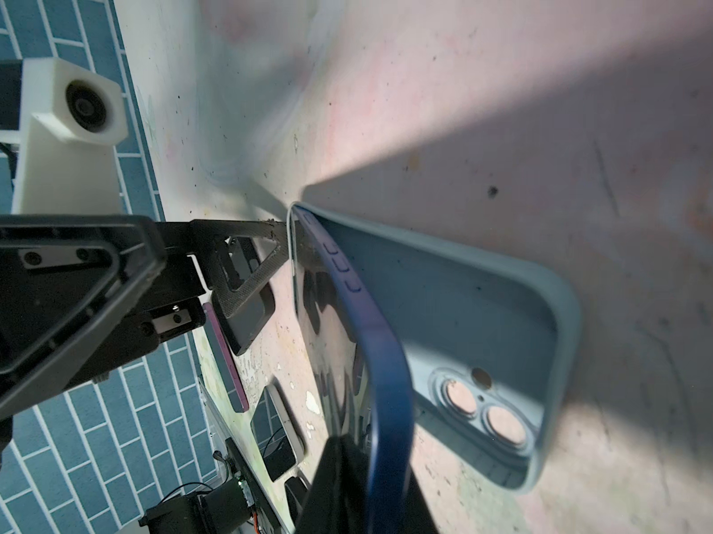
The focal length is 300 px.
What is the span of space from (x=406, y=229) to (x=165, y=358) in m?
0.716

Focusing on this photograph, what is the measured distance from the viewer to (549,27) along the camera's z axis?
7.3cm

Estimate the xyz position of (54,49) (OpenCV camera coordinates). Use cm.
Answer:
(-46.7, -31.5, 49.1)

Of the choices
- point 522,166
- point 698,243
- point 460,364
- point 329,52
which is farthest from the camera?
point 329,52

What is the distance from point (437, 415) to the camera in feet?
0.390

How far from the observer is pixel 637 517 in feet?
0.258

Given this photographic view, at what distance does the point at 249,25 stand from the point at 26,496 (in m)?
0.834

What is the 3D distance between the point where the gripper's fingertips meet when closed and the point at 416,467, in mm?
76

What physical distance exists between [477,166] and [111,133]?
150mm

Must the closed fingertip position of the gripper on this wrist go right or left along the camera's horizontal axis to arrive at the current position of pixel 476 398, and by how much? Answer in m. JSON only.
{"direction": "right", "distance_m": 0.043}

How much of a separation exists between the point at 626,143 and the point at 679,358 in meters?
0.047

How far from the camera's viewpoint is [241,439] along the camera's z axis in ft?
1.575

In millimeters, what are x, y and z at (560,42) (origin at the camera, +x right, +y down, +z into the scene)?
(48, -50, 72)

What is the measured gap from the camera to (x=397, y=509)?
57 millimetres

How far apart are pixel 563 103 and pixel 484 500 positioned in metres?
0.135

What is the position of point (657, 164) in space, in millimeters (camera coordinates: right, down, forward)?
(64, -20, 64)

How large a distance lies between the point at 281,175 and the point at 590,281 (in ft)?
0.541

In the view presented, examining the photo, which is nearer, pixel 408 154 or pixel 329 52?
pixel 408 154

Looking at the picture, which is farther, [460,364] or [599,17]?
[460,364]

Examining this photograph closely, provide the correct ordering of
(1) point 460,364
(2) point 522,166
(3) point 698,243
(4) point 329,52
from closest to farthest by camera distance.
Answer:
1. (3) point 698,243
2. (2) point 522,166
3. (1) point 460,364
4. (4) point 329,52

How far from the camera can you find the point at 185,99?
0.309 meters

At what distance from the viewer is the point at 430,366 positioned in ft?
0.383

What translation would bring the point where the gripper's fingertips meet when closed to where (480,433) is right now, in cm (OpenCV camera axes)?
(4.5, 0.4, 1.7)

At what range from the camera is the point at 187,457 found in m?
0.721

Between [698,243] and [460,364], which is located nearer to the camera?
[698,243]

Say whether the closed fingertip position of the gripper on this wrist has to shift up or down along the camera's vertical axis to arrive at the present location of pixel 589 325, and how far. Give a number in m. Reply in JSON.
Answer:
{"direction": "up", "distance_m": 0.040}

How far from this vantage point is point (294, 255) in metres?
0.154
